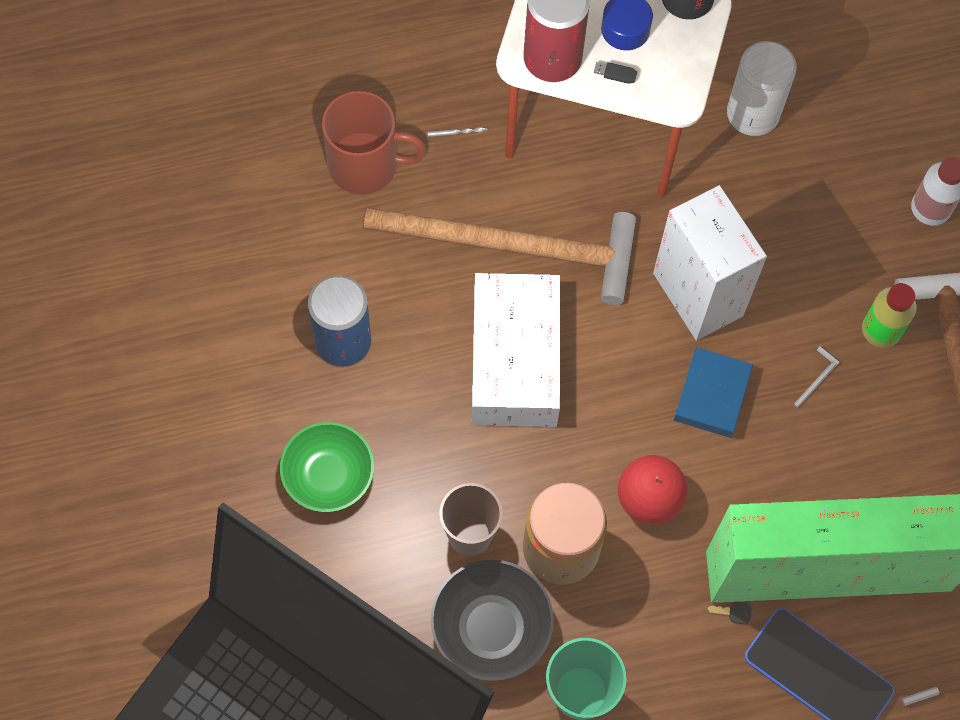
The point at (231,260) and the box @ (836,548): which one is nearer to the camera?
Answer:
The box @ (836,548) is closest.
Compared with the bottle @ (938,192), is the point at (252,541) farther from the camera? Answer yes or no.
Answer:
No
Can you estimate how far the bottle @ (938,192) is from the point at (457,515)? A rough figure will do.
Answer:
Just about 0.7 meters.
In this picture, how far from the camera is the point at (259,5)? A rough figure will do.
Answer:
It's about 2.3 meters away.
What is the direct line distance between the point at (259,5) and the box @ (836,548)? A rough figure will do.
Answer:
It's about 1.0 meters.
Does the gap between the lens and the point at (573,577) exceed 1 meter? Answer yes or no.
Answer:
Yes
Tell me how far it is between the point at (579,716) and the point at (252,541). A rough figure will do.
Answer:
Somewhere around 0.4 meters.
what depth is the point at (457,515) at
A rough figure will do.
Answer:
About 2.0 meters.
